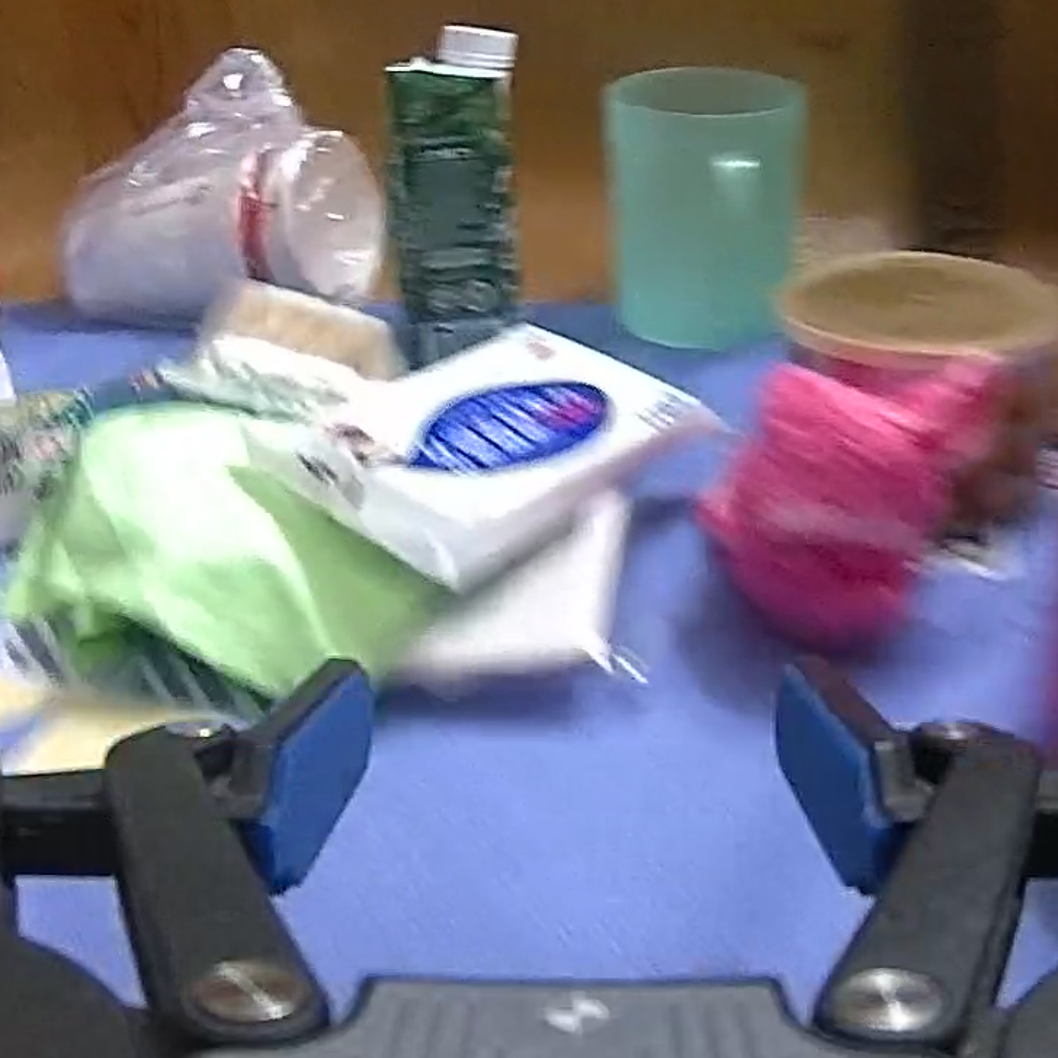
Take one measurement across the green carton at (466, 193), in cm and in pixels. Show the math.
Real size ≈ 4.9 cm
Edges: (387, 195), (513, 193)
Size in pixels = sqrt((513 - 387)^2 + (195 - 193)^2) = 126 px
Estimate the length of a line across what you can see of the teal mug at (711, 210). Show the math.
Real size ≈ 7.5 cm
Edges: (609, 210), (801, 210)
Size in pixels = 801 - 609 = 192 px
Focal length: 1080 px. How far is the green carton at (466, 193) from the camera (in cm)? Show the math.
Depth = focal length * real size / size in pixels = 1080 * 4.9 / 126 = 42.0 cm
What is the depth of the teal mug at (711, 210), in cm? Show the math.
Depth = focal length * real size / size in pixels = 1080 * 7.5 / 192 = 42.2 cm
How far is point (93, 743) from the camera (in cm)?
23.1
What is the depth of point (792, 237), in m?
0.409
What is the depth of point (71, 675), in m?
0.254
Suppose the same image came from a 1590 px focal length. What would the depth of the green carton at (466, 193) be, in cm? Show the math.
Depth = focal length * real size / size in pixels = 1590 * 4.9 / 126 = 61.8 cm
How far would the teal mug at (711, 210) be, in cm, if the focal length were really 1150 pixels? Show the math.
Depth = focal length * real size / size in pixels = 1150 * 7.5 / 192 = 44.9 cm
